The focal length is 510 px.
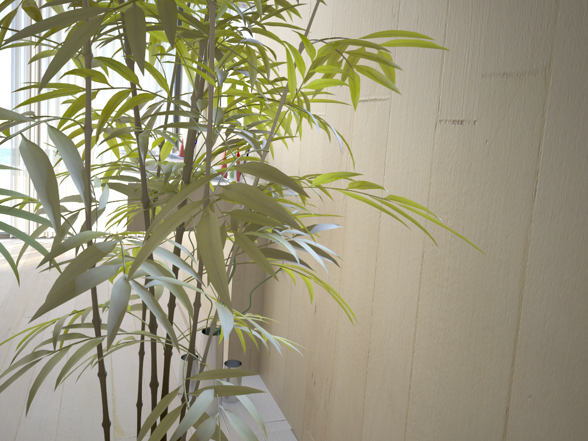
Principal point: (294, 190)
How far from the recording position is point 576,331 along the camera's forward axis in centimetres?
71

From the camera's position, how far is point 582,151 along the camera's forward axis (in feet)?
2.31

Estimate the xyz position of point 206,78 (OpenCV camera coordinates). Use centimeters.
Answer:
(-10, -13, 59)

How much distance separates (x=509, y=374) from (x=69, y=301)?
8.19 ft

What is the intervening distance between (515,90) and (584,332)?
0.38 metres

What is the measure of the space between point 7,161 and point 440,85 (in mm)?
14240

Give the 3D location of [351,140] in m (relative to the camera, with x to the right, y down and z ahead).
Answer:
(0.15, -0.13, 1.36)

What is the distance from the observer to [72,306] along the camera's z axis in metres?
2.67

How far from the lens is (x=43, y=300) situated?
274cm

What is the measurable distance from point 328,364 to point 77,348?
1.29 metres

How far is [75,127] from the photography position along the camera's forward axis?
397cm

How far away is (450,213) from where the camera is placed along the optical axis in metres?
0.97

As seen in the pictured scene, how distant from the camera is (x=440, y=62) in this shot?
1008 millimetres

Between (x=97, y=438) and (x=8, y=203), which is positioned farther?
(x=8, y=203)

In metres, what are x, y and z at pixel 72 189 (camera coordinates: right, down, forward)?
(-1.76, -0.01, 4.04)

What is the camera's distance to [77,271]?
0.56m

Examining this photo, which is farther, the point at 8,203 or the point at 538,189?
the point at 8,203

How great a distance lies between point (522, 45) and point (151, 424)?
788 millimetres

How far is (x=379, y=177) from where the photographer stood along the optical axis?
1.21 m

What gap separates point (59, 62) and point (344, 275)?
1.08 metres

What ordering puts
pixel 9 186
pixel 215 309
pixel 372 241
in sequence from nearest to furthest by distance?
1. pixel 372 241
2. pixel 215 309
3. pixel 9 186

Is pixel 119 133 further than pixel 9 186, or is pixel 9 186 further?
pixel 9 186

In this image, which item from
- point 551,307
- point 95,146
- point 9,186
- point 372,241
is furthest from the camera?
point 9,186
